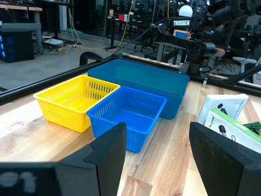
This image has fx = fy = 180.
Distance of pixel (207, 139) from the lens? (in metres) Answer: About 0.079 m.
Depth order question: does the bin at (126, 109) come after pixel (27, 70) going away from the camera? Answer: No
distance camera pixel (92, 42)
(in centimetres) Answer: The depth is 458.5 cm.
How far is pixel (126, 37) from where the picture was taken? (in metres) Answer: Estimated at 4.396 m.
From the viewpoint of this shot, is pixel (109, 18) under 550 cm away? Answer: Yes
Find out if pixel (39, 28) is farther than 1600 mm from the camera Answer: Yes
